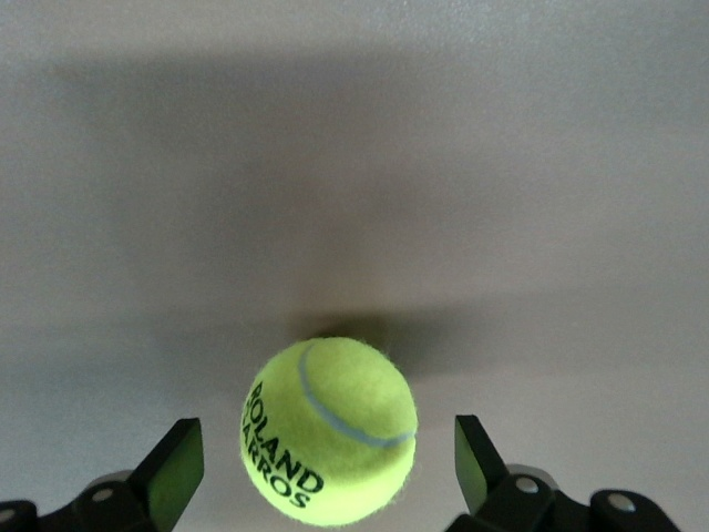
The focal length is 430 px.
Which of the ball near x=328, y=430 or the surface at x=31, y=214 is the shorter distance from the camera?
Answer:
Looks like the ball near x=328, y=430.
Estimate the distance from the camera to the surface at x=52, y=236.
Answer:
6.5 in.
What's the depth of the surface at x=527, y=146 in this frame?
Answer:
5.8 in from the camera.
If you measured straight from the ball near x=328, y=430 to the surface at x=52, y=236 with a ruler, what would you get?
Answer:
About 5.1 in, straight-line.
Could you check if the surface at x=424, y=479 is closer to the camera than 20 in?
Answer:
Yes.
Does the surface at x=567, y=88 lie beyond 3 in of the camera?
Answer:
Yes.
